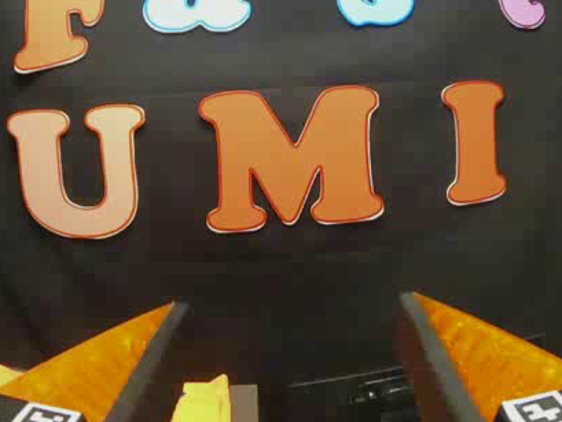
**Question:** Find the distance between the spot at <201, 8> and the camera. [cm] Format: JSON
**Answer:** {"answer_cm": 83.4}

**Question:** How far back from the lens is the spot at <209, 59>, in cm? Format: JSON
**Answer:** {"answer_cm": 84.8}

**Question:** Depth of the spot at <331, 329> from the viewer, in cm? Format: JSON
**Answer:** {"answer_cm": 94.1}

**Question:** The spot at <220, 201> is less than 70 centimeters from camera, true? Format: JSON
**Answer:** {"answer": false}

**Question:** If I'm looking through this camera, how far away is the spot at <92, 162>, in cm? Format: JSON
**Answer:** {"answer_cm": 86.2}

